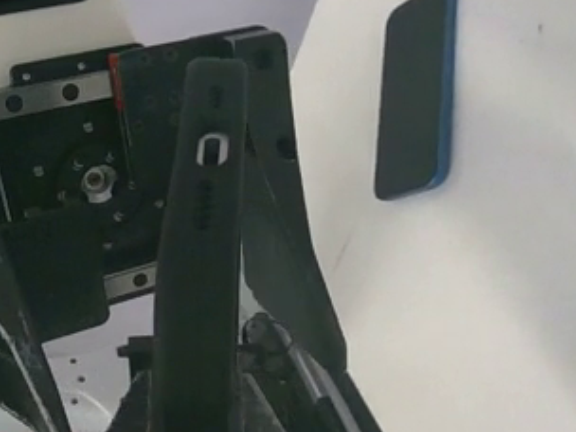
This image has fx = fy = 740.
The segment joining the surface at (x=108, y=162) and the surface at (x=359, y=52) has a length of 15.5 in.
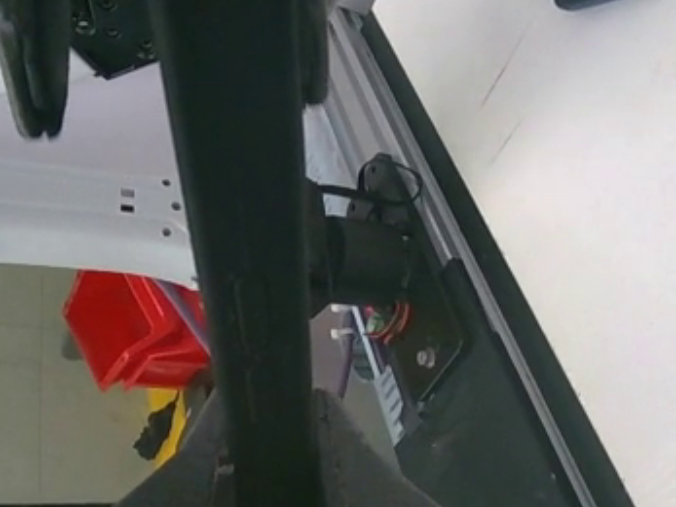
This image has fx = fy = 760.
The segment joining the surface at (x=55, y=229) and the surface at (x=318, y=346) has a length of 11.5 in.
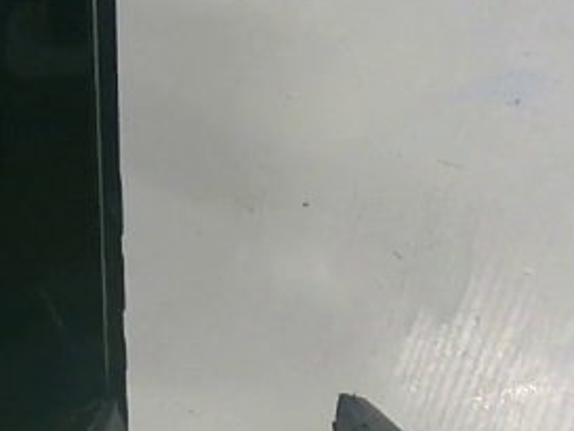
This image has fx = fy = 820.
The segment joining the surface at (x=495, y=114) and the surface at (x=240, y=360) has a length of 5.8 in.
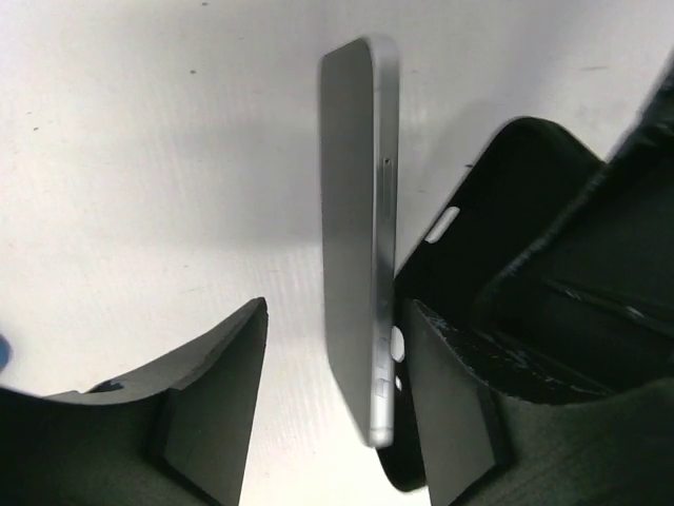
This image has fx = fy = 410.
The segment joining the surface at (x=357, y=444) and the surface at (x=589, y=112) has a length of 8.2 in.
